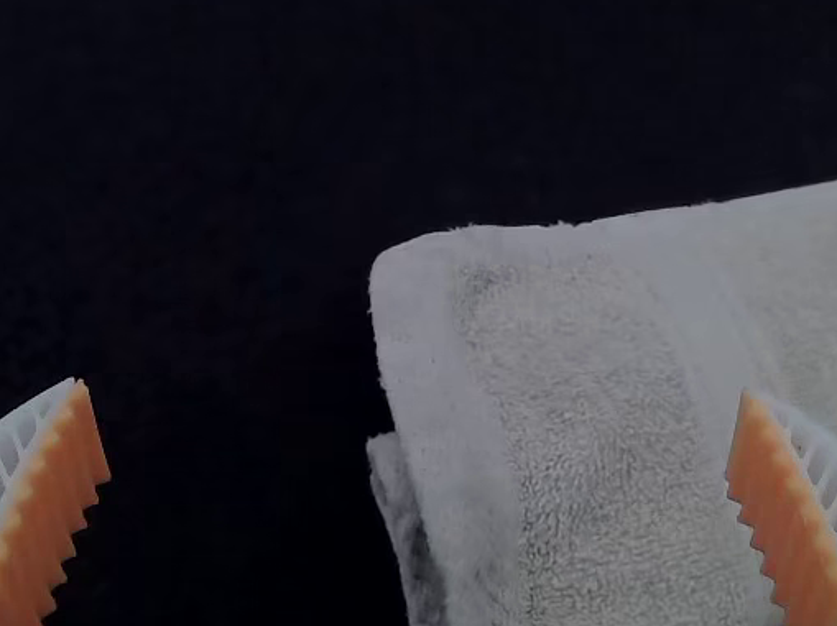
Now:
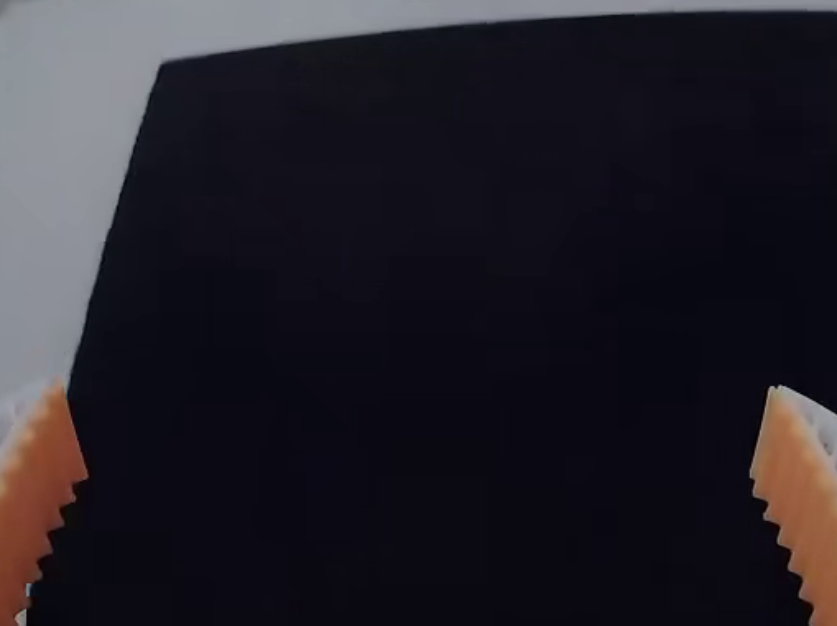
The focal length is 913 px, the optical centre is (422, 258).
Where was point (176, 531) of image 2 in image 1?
out of view
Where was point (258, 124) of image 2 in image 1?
out of view
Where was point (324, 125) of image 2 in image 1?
out of view
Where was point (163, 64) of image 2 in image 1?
out of view
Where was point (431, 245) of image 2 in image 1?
out of view
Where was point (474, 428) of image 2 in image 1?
out of view
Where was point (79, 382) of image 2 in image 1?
out of view
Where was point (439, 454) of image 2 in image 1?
out of view
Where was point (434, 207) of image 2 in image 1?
out of view
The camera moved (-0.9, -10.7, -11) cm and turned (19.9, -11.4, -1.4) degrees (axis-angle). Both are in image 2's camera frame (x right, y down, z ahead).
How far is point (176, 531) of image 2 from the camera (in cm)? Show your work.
Same point in image 1: out of view, so can't triangulate
Estimated depth ≈ 41.0 cm
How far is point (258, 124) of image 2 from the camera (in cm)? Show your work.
Same point in image 1: out of view, so can't triangulate
Estimated depth ≈ 66.2 cm
